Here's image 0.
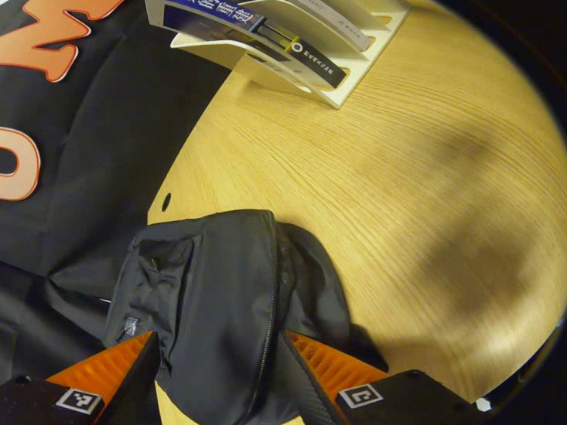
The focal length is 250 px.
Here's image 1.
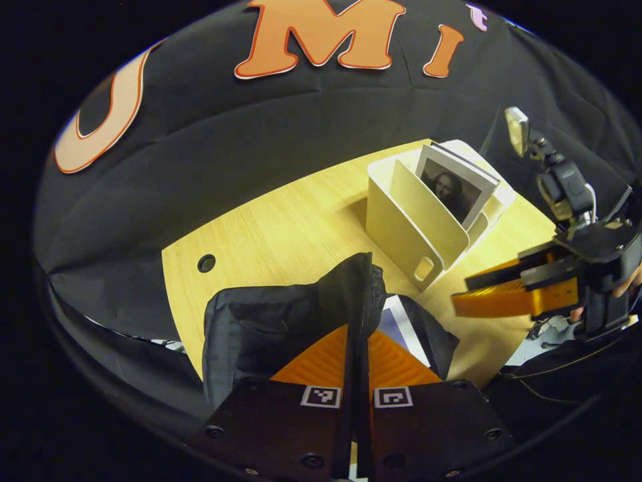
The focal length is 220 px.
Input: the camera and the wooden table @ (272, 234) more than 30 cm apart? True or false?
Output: True
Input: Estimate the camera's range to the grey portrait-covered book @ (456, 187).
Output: Somewhere near 34.1 cm.
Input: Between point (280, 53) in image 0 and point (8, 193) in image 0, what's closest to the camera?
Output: point (280, 53) in image 0
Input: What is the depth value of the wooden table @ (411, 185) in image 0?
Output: I'd estimate 19.7 cm.
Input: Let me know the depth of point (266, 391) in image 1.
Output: About 6.4 cm.
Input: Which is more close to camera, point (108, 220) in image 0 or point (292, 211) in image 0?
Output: It's point (292, 211) in image 0.
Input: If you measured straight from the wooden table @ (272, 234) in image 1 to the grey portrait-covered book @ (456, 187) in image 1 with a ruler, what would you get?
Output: Roughly 45.3 cm in a straight line.
